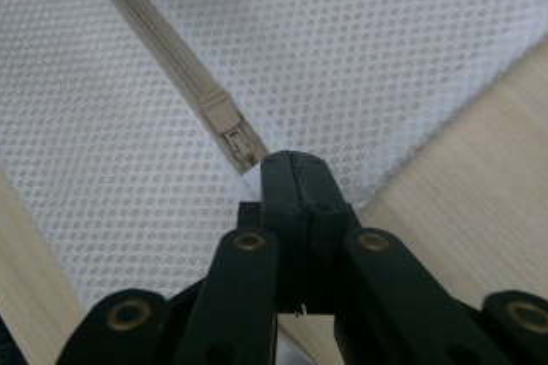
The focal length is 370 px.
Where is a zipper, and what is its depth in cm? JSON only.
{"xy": [206, 96], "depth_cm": 13.5}
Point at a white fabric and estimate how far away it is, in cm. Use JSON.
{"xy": [350, 45], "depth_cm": 13.4}
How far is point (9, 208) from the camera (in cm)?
14.1
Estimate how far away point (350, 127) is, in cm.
13.0
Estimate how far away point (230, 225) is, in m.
0.127
